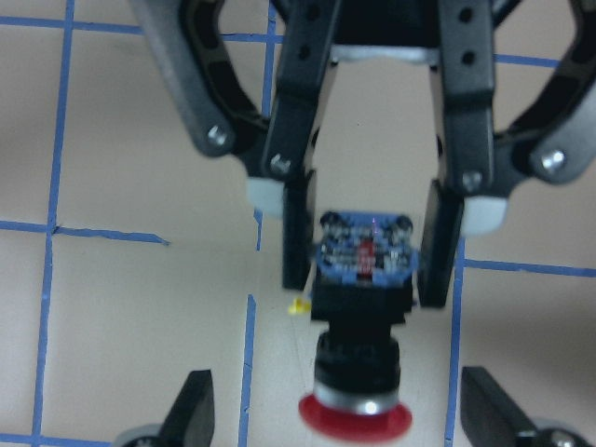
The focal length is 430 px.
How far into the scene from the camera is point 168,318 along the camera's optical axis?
50.2 centimetres

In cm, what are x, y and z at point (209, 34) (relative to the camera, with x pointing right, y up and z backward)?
(-2.9, 6.1, -13.7)

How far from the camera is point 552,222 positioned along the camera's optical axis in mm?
507

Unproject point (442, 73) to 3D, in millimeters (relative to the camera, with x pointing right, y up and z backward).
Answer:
(42, 45, -127)

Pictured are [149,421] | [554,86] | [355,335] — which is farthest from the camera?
[149,421]

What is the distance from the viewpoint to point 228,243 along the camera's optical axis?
1.653 feet

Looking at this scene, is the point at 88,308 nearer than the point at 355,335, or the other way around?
the point at 355,335

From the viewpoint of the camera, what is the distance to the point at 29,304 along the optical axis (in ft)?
1.64

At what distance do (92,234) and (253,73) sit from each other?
0.27m

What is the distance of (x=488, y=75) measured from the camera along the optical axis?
124mm

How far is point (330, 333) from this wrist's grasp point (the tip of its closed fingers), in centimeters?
2.4

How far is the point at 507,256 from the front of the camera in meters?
0.51

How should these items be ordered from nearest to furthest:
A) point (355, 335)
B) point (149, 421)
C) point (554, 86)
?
point (554, 86), point (355, 335), point (149, 421)

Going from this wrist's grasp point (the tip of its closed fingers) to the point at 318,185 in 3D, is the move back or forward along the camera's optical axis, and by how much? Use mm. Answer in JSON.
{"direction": "forward", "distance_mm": 345}

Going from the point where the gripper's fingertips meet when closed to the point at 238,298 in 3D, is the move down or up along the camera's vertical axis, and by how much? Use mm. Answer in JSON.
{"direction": "down", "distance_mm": 28}

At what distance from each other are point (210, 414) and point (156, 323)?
38.7 cm

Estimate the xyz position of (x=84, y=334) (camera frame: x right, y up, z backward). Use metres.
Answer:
(-0.251, -0.127, -0.500)

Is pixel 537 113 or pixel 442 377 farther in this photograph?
pixel 442 377

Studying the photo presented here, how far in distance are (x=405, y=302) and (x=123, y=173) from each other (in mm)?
425

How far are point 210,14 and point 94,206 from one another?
16.84 inches

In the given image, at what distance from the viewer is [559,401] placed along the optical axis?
1.648 ft

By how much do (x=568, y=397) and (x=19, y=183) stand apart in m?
0.69

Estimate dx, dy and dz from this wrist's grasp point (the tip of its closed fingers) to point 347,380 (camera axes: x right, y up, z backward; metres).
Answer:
(0.007, -0.006, -0.017)

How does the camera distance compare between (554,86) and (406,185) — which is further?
(406,185)

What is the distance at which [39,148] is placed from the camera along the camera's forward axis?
1.657ft

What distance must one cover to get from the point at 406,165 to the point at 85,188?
0.38 meters

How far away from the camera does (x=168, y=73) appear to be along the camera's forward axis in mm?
137
